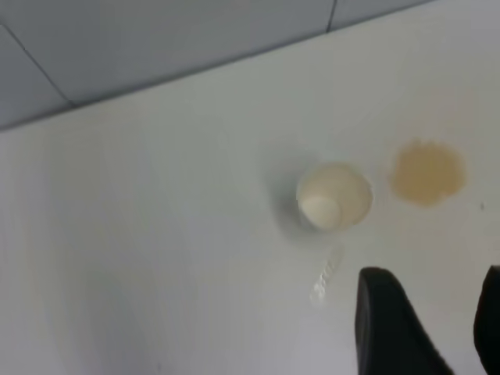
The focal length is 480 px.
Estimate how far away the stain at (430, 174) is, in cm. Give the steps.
Real size ≈ 9.9 cm
Opposite edges: (395, 165), (465, 183)
Size in pixels = sqrt((465 - 395)^2 + (183 - 165)^2) = 72 px
Depth = focal length * real size / size in pixels = 480 * 9.9 / 72 = 66.0 cm
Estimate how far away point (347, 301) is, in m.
0.632
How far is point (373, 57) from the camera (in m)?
0.735
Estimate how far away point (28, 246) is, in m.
0.649
